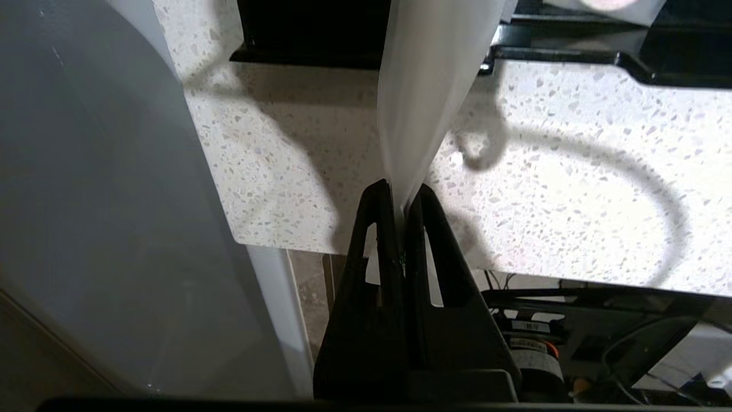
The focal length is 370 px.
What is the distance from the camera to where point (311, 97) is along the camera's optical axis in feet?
0.63

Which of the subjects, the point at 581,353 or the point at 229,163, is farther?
the point at 581,353

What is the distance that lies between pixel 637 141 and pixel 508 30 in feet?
0.33

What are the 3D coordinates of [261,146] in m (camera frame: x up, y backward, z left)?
(0.036, -0.216, 0.061)

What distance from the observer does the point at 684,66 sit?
11.0cm

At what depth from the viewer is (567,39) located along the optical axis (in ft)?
0.41

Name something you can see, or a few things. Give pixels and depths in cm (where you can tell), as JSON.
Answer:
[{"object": "long clear sachet", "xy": [429, 86]}, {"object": "drawer", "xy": [571, 51], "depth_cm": 12.1}]

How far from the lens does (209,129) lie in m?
0.21

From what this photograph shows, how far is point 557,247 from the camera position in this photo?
23.6cm

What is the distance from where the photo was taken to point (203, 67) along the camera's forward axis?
0.19 m

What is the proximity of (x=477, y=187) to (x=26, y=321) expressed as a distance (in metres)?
1.14

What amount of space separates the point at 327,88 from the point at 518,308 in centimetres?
33.1

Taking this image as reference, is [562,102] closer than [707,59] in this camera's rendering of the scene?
No

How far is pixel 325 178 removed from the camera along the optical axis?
0.740 feet

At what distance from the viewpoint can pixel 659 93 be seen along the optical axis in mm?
164

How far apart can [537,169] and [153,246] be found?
1.17 m

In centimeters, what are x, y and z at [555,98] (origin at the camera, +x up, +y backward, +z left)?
(5.1, -17.3, -8.9)

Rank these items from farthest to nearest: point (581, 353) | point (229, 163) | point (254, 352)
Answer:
point (254, 352) → point (581, 353) → point (229, 163)
